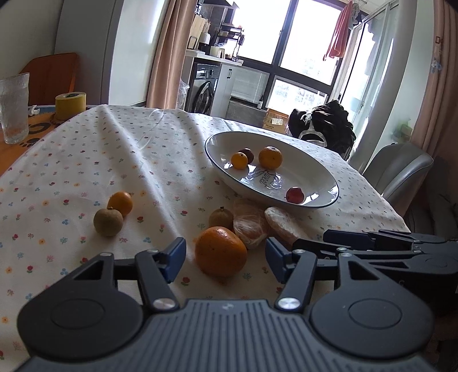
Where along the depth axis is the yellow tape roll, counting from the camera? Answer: ~0.349 metres
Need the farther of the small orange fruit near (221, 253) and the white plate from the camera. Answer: The white plate
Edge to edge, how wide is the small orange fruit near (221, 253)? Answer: ~0.041 metres
